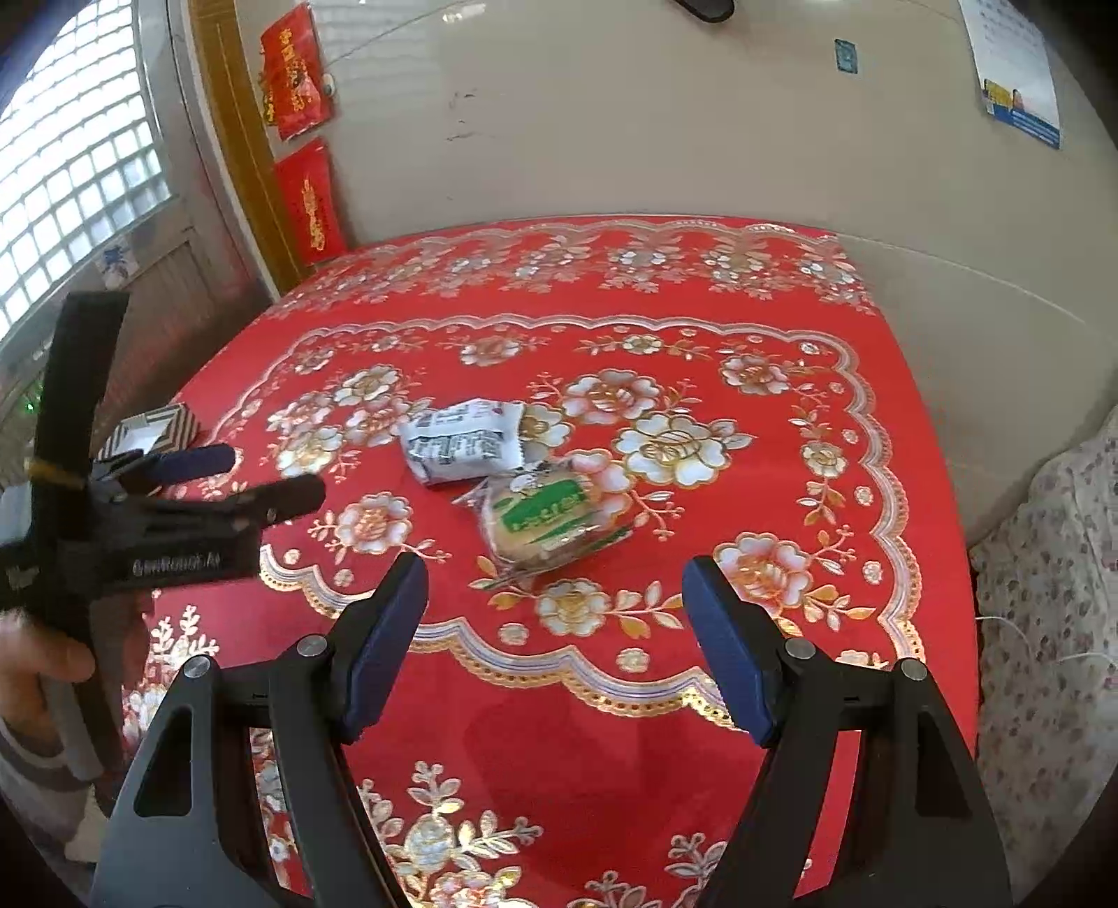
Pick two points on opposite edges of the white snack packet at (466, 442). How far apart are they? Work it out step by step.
Real size ≈ 6.5 cm
Opposite edges: (403, 455), (519, 432)
Size in pixels = √((519 - 403)² + (455 - 432)²) = 118 px
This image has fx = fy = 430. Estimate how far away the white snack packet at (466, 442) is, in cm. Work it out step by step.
Depth = focal length × real size / size in pixels = 430 × 6.5 / 118 = 23.7 cm
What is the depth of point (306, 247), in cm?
72.8
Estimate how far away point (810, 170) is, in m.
0.399
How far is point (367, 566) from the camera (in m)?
0.209
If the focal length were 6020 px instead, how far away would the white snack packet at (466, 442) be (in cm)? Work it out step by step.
Depth = focal length × real size / size in pixels = 6020 × 6.5 / 118 = 331.6 cm
